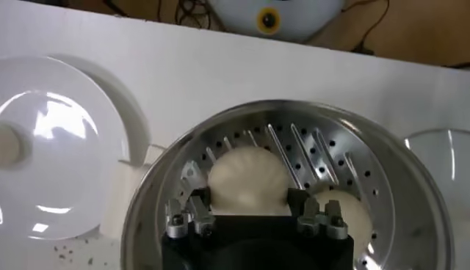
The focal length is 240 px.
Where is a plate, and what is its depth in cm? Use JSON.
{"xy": [57, 110], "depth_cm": 41.6}
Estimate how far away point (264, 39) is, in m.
0.397
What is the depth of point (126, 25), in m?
0.399
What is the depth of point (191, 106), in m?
0.415
